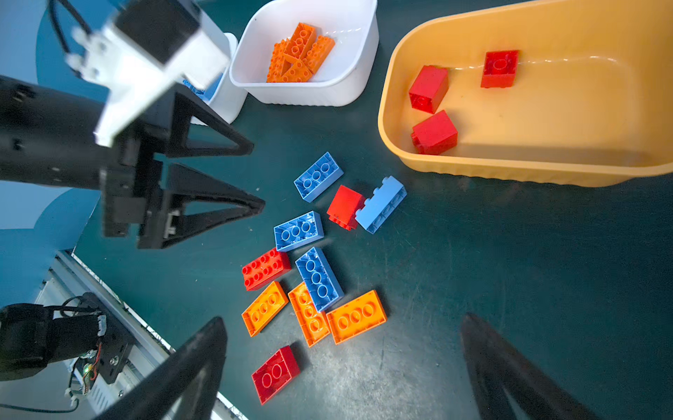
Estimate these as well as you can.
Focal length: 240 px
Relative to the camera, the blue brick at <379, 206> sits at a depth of 275 mm.
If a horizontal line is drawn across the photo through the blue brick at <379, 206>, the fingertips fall below it.
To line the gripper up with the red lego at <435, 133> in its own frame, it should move 115 mm right and 32 mm up.
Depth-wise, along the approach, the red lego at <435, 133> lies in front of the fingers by 216 mm.
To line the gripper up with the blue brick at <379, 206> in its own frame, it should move 50 mm right and 39 mm down.
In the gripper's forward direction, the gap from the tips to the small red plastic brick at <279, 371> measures 105 mm.
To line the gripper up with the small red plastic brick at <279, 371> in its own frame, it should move 68 mm left and 208 mm down.
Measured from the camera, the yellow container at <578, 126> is 246 mm away.
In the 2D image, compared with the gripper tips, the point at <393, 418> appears lower.
